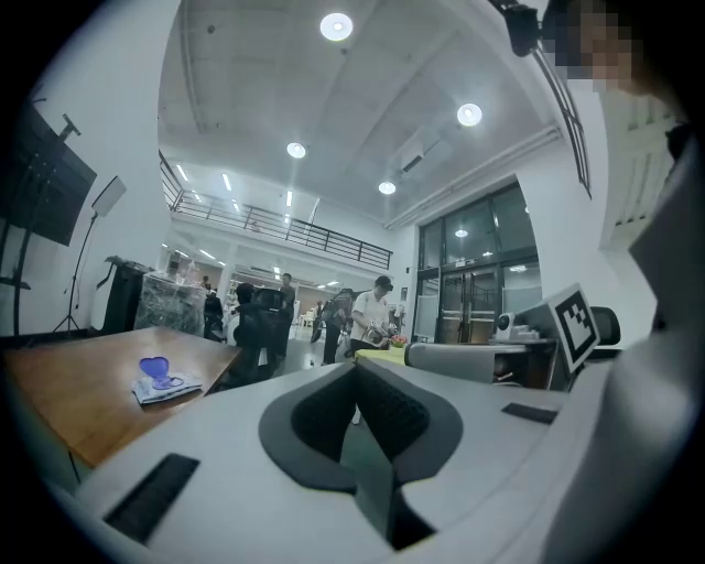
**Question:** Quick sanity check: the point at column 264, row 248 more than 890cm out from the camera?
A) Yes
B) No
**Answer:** B)

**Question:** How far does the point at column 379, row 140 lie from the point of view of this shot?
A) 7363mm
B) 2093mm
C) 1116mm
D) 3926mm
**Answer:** D)

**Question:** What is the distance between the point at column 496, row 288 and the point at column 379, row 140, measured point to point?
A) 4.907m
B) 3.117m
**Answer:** A)

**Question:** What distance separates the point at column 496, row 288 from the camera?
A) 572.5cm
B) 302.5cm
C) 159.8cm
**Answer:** B)

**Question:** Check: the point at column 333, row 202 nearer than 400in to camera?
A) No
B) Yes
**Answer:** B)

